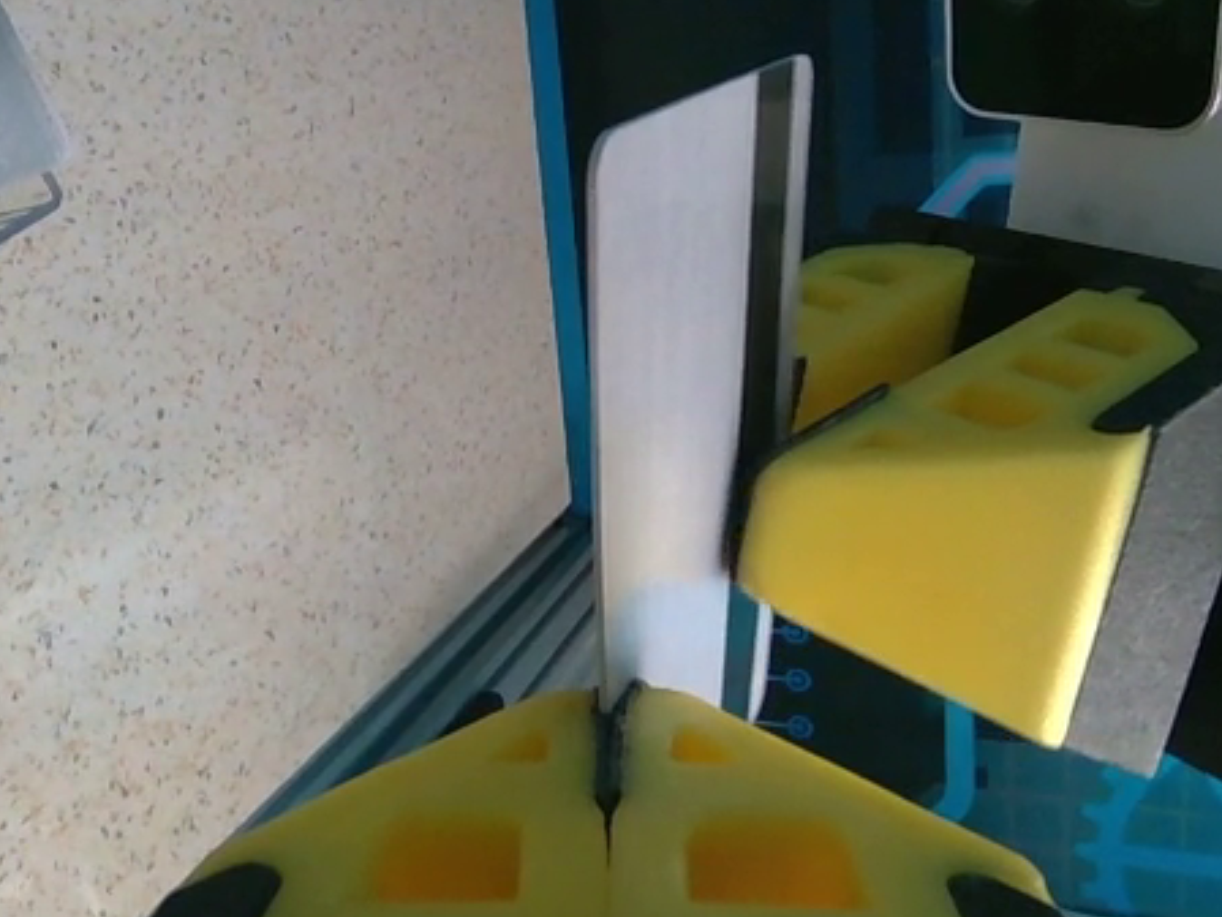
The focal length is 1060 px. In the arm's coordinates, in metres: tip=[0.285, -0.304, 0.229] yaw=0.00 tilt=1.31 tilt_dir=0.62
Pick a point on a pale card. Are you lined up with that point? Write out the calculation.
Pale card: at (679, 395)
Where the gripper would land if lowered vertically: left of the image
Gap right in the image ≈ -0.004 m
Gap up in the image ≈ 0.031 m
Image right, in the arm's axes = (cos(yaw), sin(yaw)) = (cos(0.00), sin(0.00)) = (1.000, 0.000)
Image up, in the arm's axes = (-sin(yaw), cos(yaw)) = (0.000, 1.000)
Move = gap right × image right + gap up × image up = -0.004 × (1.000, 0.000) + 0.031 × (0.000, 1.000) = (-0.004, 0.031) m
Target = tip + move = (0.285, -0.304) + (-0.004, 0.031) = (0.281, -0.273) m
Length of the move = √((-0.004)² + 0.031²) = 0.031 m
Lined up (within 0.02 m)? 0.031 ≥ 0.02, so no
